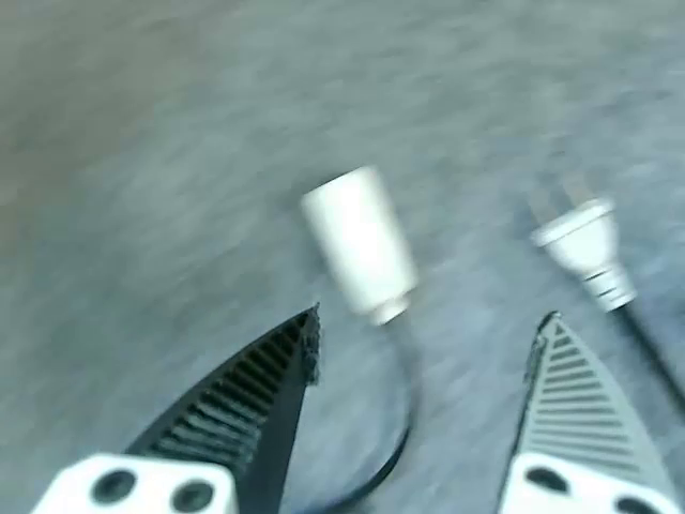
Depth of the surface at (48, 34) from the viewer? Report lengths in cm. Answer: Roughly 23.1 cm from the viewpoint.
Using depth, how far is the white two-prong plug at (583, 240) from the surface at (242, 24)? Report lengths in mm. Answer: The distance is about 165 mm.
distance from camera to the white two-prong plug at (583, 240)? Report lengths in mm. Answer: Approximately 180 mm.
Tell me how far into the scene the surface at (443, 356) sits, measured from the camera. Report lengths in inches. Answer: I'd say 8.0 in.
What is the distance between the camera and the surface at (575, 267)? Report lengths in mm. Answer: Estimated at 186 mm.
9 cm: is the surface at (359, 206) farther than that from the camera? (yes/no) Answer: yes
